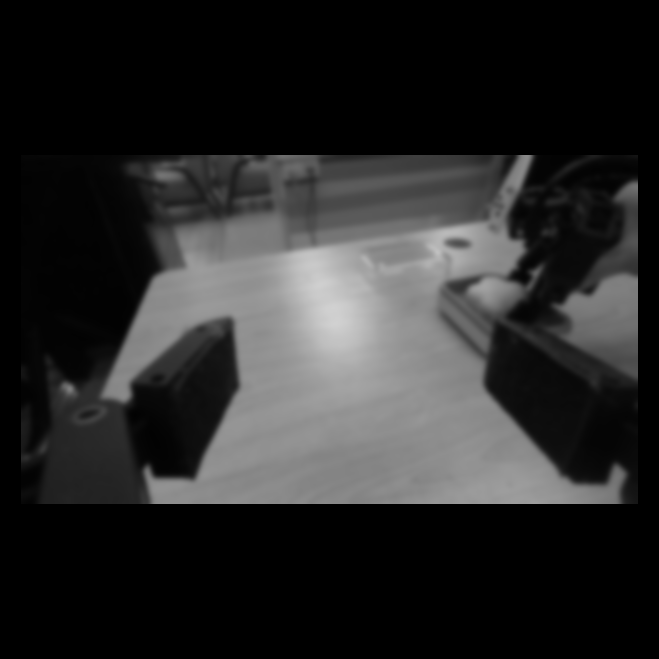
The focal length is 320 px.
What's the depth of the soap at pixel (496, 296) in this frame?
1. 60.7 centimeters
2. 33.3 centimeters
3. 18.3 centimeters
2.
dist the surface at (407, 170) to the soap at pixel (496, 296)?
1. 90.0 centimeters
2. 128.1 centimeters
2.
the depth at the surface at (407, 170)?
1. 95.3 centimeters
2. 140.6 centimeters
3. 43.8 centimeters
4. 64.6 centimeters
2.
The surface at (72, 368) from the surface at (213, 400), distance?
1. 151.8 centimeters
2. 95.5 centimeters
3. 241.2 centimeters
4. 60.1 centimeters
1.
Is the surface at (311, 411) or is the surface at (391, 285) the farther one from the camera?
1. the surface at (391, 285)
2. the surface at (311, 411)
1.
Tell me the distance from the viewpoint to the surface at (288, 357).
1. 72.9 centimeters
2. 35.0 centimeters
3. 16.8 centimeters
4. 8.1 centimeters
2.
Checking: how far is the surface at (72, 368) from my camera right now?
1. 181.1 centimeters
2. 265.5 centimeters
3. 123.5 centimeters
3.
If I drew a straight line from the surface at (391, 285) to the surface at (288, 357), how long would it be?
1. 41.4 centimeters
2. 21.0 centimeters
2.
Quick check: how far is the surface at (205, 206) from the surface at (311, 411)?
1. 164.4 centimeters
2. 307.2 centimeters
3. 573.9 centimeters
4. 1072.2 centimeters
2.
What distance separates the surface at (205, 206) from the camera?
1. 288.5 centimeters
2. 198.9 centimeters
1.
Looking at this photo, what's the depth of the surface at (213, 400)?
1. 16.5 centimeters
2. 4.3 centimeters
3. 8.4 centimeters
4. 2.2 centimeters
3.
